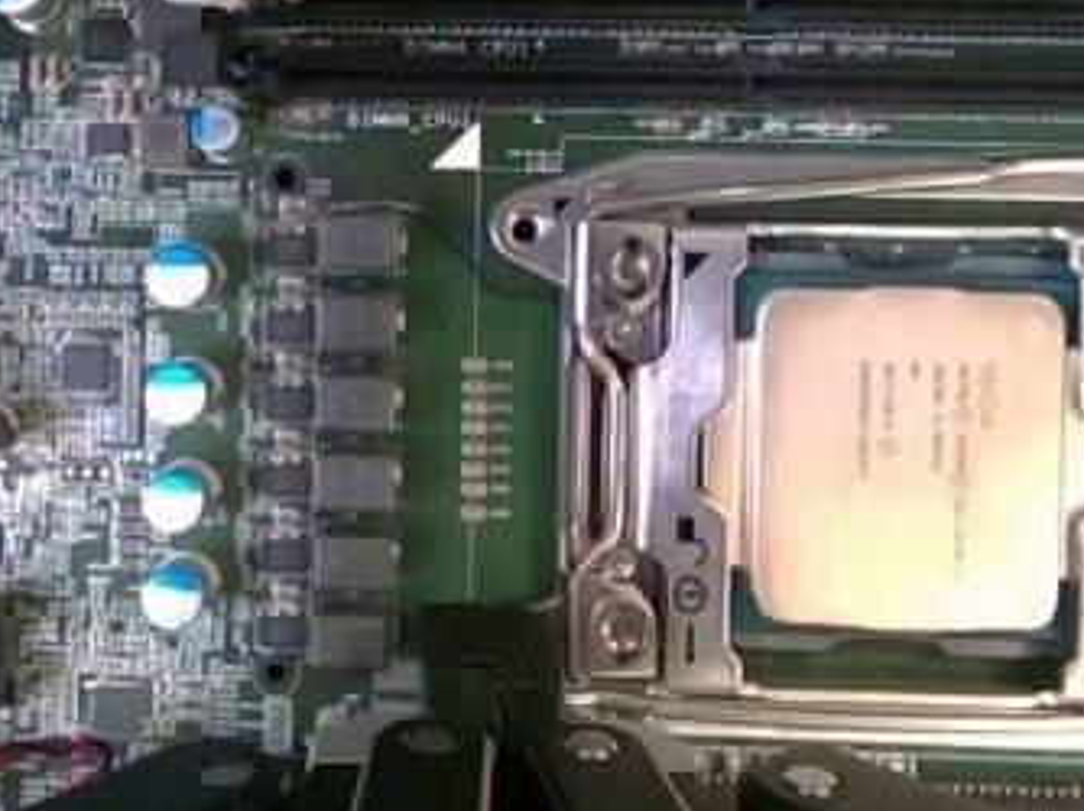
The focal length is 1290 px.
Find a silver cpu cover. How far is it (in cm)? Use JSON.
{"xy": [897, 400], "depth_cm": 15.7}
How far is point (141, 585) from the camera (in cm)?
17.0
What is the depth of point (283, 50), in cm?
16.3
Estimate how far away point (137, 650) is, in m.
0.170
